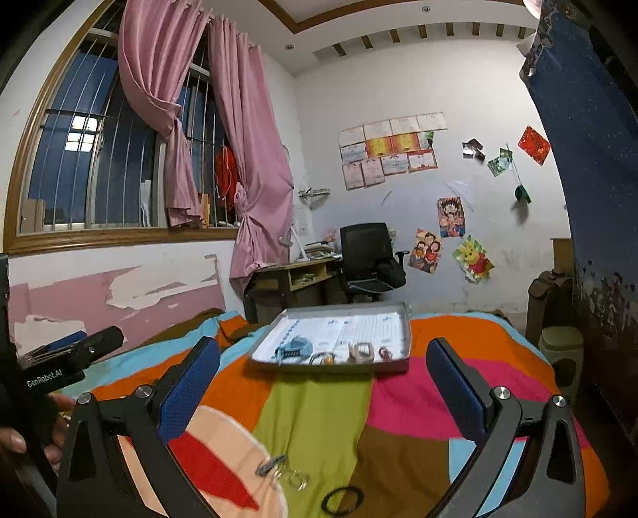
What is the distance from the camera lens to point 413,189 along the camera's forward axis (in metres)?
2.090

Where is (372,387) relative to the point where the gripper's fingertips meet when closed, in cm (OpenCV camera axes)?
(9.1, 17.2, 26.3)

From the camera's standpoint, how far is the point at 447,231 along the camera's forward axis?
6.538 ft

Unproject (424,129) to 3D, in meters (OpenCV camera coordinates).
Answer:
(1.016, -1.360, 1.948)

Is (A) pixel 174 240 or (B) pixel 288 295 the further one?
(B) pixel 288 295

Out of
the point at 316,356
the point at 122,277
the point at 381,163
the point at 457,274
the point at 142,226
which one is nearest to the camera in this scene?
the point at 316,356

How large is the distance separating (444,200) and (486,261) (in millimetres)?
683

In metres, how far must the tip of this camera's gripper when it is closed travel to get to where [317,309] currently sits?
0.561

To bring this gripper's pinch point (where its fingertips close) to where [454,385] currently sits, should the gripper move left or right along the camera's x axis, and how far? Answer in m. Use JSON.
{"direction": "right", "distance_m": 0.051}

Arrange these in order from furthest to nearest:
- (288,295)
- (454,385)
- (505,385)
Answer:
(288,295), (505,385), (454,385)

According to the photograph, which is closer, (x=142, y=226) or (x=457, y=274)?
(x=142, y=226)

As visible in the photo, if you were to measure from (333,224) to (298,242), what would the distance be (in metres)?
0.593

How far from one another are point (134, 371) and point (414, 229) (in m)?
2.275

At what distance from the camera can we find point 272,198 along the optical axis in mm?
1863

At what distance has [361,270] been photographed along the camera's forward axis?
1.956m

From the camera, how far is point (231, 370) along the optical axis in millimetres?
541

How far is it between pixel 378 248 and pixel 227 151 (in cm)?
146.3

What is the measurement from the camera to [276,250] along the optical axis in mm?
1900

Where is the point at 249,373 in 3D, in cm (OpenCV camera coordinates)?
(-16.4, 23.8, 51.1)

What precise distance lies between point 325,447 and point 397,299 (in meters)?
2.076

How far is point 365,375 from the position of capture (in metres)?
0.422

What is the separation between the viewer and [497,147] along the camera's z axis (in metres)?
1.645

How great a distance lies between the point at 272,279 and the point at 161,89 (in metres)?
1.348

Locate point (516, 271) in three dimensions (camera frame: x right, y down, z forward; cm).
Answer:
(178.9, 1.5, 171.0)

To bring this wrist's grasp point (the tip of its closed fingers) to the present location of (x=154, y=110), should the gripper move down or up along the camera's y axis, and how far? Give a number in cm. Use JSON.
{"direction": "up", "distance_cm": 84.3}

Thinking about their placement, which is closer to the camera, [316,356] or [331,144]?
[316,356]

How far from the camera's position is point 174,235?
1129mm
